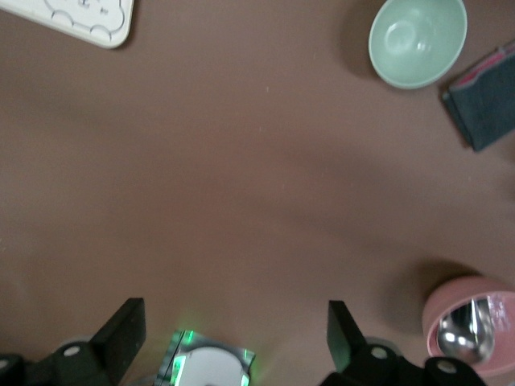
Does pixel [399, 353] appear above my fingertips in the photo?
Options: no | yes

no

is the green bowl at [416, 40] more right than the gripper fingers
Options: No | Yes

Yes

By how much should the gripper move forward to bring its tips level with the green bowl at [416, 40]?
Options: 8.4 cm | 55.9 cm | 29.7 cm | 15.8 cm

29.7 cm

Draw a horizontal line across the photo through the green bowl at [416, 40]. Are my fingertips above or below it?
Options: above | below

below

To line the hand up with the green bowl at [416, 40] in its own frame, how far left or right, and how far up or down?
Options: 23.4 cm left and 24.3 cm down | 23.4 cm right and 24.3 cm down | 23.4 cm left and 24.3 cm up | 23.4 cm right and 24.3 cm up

23.4 cm right and 24.3 cm up

